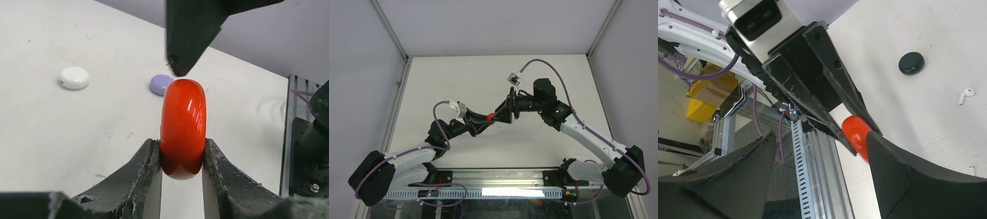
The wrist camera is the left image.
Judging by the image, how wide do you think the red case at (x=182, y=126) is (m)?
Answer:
0.020 meters, roughly.
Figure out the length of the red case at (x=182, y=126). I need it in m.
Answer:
I make the red case at (x=182, y=126) about 0.046 meters.
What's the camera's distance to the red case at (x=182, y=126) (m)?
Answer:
Approximately 0.120 meters.
